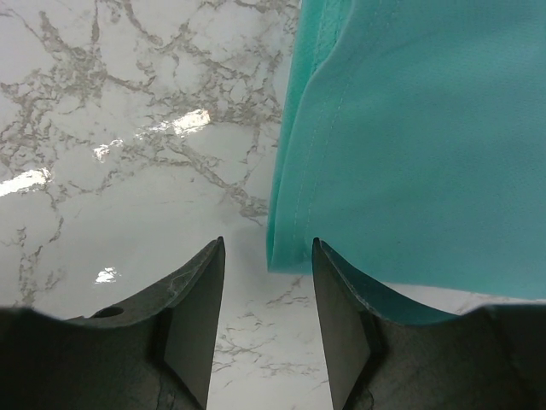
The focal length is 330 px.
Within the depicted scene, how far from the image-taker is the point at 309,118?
0.445ft

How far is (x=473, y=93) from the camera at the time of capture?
0.134 metres

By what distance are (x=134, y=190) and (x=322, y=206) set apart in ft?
0.290

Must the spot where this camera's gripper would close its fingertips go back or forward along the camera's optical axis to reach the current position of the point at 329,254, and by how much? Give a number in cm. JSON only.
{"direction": "back", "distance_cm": 2.1}

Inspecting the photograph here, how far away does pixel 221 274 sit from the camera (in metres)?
0.145

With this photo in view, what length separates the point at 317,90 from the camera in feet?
0.413

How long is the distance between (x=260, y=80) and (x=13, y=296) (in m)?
0.179

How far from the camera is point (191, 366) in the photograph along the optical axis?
0.304ft

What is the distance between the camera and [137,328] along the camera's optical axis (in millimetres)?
59

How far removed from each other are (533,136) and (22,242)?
0.807ft

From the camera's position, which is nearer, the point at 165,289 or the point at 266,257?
the point at 165,289

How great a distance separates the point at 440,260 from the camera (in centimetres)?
17.1

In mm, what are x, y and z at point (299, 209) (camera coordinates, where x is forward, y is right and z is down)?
(156, 13, 2)

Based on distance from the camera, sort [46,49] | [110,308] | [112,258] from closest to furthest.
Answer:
[110,308] → [46,49] → [112,258]

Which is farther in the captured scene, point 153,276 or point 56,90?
point 153,276

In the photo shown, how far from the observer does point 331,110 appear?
0.440 feet

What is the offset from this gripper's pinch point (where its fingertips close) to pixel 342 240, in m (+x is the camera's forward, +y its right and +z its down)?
(0.014, 0.037, -0.004)

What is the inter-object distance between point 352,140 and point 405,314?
87mm

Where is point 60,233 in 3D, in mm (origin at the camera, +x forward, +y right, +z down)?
(166, -106, 14)

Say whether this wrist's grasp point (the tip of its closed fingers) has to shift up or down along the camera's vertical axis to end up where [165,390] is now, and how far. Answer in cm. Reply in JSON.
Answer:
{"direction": "down", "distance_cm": 2.0}

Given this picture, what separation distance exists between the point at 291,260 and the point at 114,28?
0.124 m

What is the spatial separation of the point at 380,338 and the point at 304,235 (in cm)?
10.1

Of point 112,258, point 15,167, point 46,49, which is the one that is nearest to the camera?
point 46,49

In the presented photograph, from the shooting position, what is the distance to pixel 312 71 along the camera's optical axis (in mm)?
129

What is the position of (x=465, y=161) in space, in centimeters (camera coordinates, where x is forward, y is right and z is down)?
(14.8, 8.7, -2.0)

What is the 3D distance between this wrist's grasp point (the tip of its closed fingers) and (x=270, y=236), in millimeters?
15

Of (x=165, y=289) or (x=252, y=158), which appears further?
(x=252, y=158)
